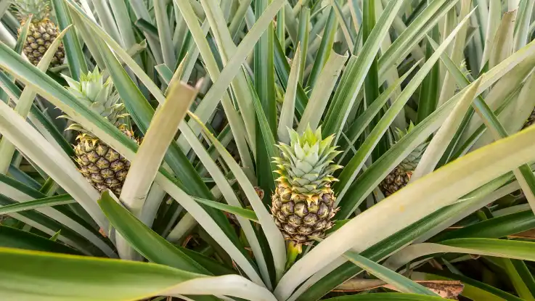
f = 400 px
- distance from camera to the small ripening pineapple seen at x=88, y=143: 699 millimetres
- distance from camera to the pineapple crown seen at x=307, y=163: 620 millimetres
- distance from camera to the pale yellow-green leaf seen at x=255, y=205: 615 millimetres
